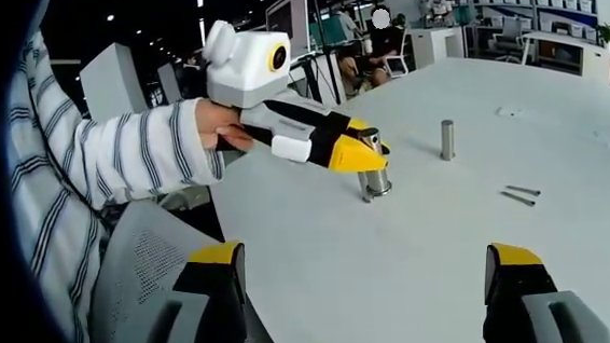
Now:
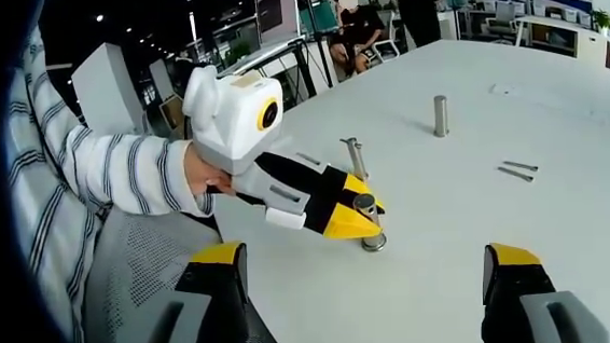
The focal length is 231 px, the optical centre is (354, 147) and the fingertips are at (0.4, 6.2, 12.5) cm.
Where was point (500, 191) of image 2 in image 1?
[503, 216]
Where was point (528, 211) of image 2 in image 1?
[529, 236]
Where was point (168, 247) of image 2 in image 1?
[174, 256]
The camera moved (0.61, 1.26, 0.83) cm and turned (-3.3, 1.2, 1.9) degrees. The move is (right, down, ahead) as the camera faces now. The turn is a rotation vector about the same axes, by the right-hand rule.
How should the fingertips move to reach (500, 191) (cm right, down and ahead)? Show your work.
Same point in image 1: (503, 216)
Lens distortion: too large to triangulate
Estimated depth ≈ 23.2 cm
Right of the camera ≈ 17.5 cm
Down from the camera ≈ 5.3 cm
Offset = (right, down, depth) − fingertips = (17.5, 5.3, 23.2) − (0.4, 6.2, 12.5) = (17.1, -0.9, 10.7) cm
Between the fingers? no
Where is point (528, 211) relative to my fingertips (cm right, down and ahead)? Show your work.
Same point in image 1: (529, 236)
Lens distortion: too large to triangulate
Estimated depth ≈ 19.4 cm
Right of the camera ≈ 19.4 cm
Down from the camera ≈ 7.2 cm
Offset = (right, down, depth) − fingertips = (19.4, 7.2, 19.4) − (0.4, 6.2, 12.5) = (19.0, 1.0, 6.9) cm
Between the fingers? no
